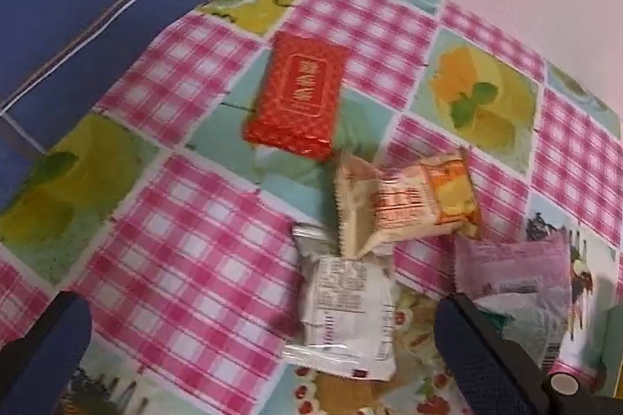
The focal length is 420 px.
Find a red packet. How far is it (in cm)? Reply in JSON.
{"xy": [298, 96], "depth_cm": 28.4}
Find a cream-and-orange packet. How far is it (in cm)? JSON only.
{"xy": [403, 204], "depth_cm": 22.3}
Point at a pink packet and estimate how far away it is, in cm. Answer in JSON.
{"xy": [512, 265], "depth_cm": 21.4}
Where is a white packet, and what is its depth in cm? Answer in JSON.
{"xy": [347, 308], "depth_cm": 20.9}
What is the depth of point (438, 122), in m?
0.30
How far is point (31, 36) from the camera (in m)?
0.31
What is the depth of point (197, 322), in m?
0.22
